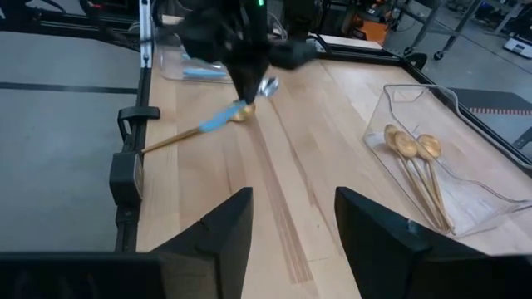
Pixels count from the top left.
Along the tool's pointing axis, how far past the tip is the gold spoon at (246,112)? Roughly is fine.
About 36 centimeters.
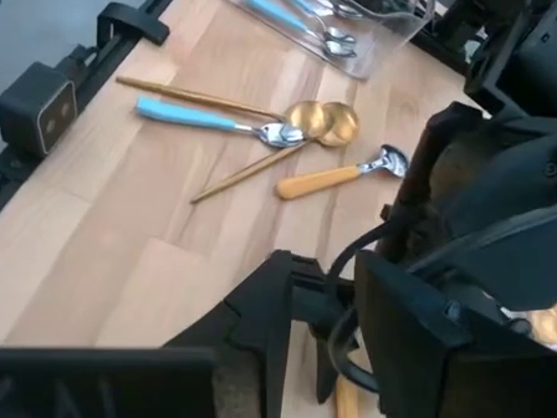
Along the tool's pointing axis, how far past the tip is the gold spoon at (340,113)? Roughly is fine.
About 32 centimeters.
